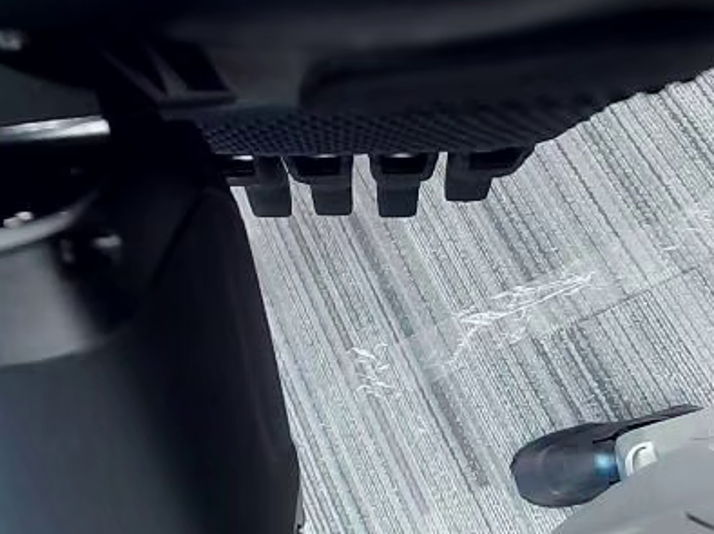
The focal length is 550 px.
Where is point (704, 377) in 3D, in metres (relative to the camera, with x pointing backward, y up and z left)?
(-0.556, -0.111, -0.347)

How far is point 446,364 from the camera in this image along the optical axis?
0.63 metres

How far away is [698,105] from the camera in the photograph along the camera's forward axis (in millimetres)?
610

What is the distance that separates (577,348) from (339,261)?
290 mm

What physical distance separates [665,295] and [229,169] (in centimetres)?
59.9

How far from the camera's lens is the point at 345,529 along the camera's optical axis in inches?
24.34

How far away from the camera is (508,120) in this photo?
0.07 metres

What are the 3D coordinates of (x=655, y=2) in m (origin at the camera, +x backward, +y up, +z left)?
(-0.049, 0.023, -0.026)

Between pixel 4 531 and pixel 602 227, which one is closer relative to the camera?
pixel 4 531

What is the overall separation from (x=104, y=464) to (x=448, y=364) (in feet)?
1.96

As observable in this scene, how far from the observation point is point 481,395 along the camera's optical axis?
0.61 meters

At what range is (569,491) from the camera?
20.99 inches

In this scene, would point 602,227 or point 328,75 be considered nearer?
point 328,75

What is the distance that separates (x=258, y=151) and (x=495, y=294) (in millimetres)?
576

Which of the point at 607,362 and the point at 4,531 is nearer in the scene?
the point at 4,531

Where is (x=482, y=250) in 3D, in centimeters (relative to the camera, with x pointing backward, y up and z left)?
(-64.2, 1.8, -14.7)

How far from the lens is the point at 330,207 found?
12.5 centimetres

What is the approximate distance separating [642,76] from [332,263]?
0.63 metres

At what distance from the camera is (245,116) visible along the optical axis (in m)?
0.06

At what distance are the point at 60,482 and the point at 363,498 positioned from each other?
2.048 feet

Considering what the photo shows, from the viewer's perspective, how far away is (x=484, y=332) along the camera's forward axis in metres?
0.62
